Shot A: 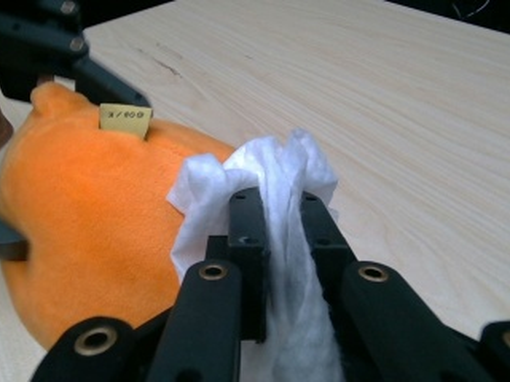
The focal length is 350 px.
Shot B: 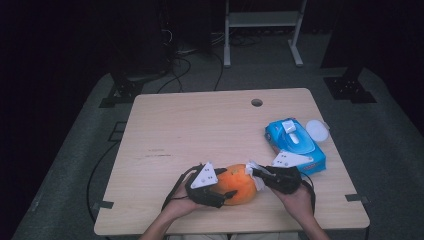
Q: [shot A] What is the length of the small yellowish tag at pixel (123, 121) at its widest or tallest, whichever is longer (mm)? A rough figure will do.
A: 17 millimetres
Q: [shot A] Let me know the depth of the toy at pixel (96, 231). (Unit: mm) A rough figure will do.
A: 93 millimetres
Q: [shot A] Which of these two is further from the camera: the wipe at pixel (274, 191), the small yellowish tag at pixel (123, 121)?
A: The small yellowish tag
